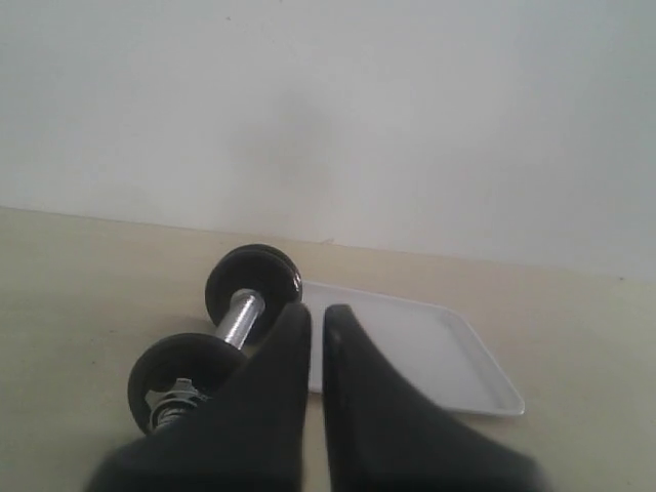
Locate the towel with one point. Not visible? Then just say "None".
None
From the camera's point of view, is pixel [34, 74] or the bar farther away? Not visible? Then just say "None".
Pixel [34, 74].
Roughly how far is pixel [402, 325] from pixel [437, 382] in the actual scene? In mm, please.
102 mm.
